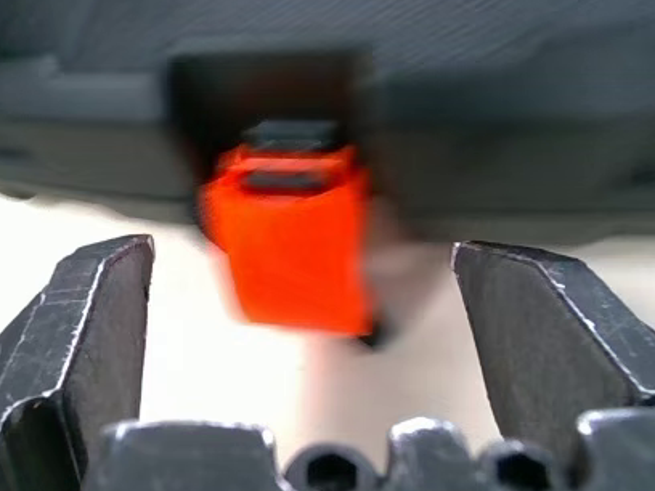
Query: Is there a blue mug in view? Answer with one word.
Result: No
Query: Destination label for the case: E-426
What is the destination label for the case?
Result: The destination label for the case is E-426.
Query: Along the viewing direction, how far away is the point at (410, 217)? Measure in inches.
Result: 4.9 inches.
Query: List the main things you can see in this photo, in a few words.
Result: Orange latch-like part, dark case-like object, gripper jaws, pale surface
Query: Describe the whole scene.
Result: Two dark, worn gripper jaws reach in from the lower left and right. Between and beyond them is a bright orange part, blurred, that hangs from a recess in a large dark grey object. The surface behind is pale, with a soft shadow beside the orange part.
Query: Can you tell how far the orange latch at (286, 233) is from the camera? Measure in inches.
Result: 4.4 inches.
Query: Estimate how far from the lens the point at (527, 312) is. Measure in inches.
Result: 3.4 inches.
